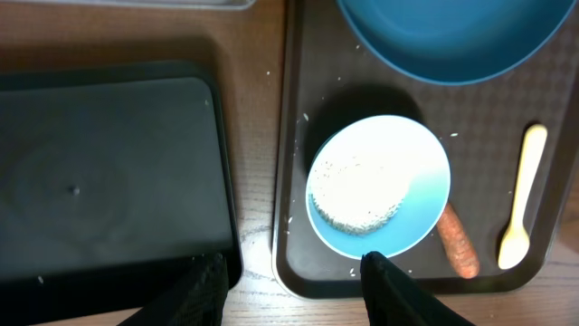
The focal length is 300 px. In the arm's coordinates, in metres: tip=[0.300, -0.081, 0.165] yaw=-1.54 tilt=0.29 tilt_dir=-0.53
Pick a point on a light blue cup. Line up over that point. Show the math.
Light blue cup: at (403, 135)
Going straight down, the gripper lands at: (260, 161)
Offset right in the picture ≈ 0.116 m
Offset up in the picture ≈ 0.026 m
Picture right, in the arm's axes = (cos(yaw), sin(yaw)) = (cos(-1.54), sin(-1.54)) = (0.031, -1.000)
Picture up, in the arm's axes = (-sin(yaw), cos(yaw)) = (1.000, 0.031)
Move = offset right * picture right + offset up * picture up = 0.116 * (0.031, -1.000) + 0.026 * (1.000, 0.031) = (0.030, -0.115) m
Goal = tip + move = (0.300, -0.081) + (0.030, -0.115) = (0.330, -0.196) m
Length of the move = sqrt(0.030^2 + (-0.115)^2) = 0.119 m
Lined up before the move (within 0.02 m)? 0.119 >= 0.02, so no
